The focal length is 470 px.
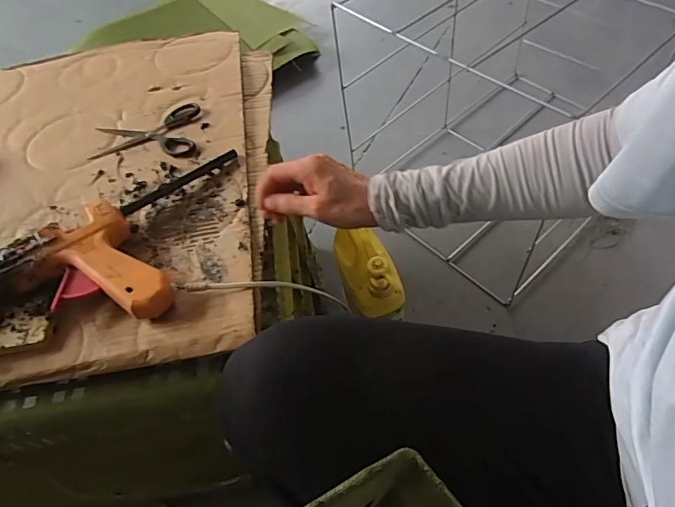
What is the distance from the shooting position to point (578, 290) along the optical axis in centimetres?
81.0

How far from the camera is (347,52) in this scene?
114.6 cm

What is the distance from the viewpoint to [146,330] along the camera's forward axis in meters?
0.47

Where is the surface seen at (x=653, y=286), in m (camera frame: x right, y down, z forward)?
(0.552, 0.058, 0.777)

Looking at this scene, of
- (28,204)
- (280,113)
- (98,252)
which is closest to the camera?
(98,252)

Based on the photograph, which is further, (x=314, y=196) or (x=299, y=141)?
(x=299, y=141)

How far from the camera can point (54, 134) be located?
0.67 metres

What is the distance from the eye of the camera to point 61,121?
0.69 metres

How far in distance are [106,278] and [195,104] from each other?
11.68 inches

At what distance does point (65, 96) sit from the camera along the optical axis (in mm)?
712

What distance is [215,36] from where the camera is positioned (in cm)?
76.9

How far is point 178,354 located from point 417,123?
78.8 cm

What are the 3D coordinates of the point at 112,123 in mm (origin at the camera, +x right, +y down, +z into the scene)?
(-305, -178, 672)

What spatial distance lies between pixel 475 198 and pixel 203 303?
28.2cm

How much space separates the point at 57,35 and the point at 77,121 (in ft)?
3.82

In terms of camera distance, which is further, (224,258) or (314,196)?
(224,258)

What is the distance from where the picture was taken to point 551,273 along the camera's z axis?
2.738ft

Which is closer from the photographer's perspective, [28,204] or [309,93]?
[28,204]

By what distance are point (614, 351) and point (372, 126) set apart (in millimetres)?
964

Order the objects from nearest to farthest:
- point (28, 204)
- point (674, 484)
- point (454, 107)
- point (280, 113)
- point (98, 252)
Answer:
point (674, 484), point (98, 252), point (28, 204), point (454, 107), point (280, 113)

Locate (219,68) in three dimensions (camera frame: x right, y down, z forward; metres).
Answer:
(-0.174, -0.274, 0.719)

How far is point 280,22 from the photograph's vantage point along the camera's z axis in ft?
4.74

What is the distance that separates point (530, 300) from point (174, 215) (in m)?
0.60
